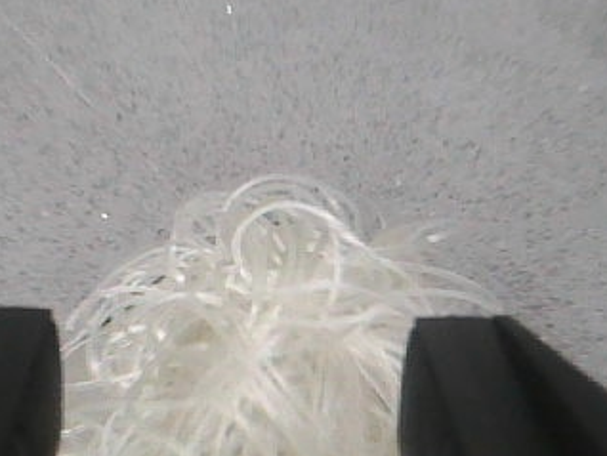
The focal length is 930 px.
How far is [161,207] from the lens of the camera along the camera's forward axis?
0.407 meters

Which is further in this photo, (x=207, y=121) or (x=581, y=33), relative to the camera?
(x=581, y=33)

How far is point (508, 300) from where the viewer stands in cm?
38.9

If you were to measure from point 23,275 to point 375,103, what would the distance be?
180 millimetres

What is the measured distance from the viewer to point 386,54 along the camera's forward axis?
0.463m

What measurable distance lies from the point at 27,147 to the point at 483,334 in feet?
1.142

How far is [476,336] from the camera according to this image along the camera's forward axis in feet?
0.364

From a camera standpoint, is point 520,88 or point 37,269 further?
point 520,88

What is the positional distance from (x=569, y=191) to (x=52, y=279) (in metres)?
0.226

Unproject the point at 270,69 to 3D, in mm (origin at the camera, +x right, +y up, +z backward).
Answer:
(-16, 78, -455)

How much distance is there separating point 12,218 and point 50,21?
121 millimetres

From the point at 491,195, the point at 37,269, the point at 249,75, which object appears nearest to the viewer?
the point at 37,269

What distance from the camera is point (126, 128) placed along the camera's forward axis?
0.431 metres

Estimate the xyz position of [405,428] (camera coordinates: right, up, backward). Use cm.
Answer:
(1.2, -2.4, -11.6)

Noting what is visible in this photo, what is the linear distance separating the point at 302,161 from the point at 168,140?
6.3cm

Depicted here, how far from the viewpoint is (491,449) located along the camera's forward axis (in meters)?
0.094

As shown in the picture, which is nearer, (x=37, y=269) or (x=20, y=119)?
(x=37, y=269)

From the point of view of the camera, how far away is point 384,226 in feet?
1.333

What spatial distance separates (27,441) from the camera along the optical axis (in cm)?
9.7

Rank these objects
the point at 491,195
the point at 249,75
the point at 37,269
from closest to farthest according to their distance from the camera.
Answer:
the point at 37,269 < the point at 491,195 < the point at 249,75

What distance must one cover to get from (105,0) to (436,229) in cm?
21.2

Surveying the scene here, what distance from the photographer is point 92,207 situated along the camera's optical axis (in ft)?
1.332

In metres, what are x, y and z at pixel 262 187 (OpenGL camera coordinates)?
(-0.018, 0.018, -0.415)
